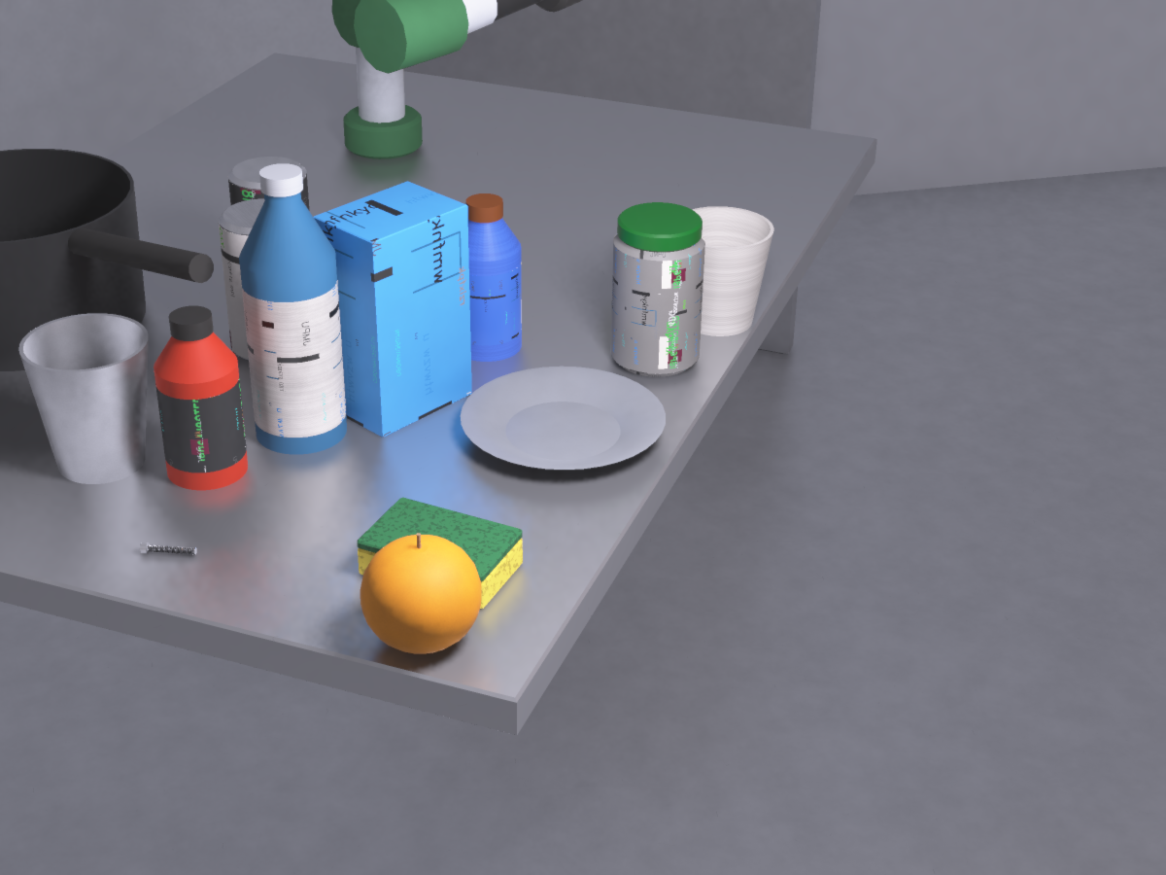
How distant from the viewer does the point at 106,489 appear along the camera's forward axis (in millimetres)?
1299

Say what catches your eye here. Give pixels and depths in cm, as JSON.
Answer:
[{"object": "jar", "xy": [657, 289], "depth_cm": 140.7}]

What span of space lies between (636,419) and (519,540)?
20.5 centimetres

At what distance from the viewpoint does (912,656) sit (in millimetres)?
2612

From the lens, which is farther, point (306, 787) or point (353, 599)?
point (306, 787)

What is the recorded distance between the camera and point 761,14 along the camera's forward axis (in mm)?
3103

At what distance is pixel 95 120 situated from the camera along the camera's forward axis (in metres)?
3.567

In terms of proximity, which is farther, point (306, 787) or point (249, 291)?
point (306, 787)

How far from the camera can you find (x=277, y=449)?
4.412 feet

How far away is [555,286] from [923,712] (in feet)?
3.812

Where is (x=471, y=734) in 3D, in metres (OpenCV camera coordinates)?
(-0.153, 0.410, 2.451)

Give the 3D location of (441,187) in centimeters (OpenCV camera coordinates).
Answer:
(-14.2, -25.2, 178.9)

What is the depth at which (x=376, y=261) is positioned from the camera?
4.237 ft

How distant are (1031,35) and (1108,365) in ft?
3.178

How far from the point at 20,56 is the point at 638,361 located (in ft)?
7.947

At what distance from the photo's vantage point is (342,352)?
1360mm

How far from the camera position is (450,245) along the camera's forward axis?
1.344m

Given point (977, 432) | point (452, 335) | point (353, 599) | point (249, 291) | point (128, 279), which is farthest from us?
point (977, 432)
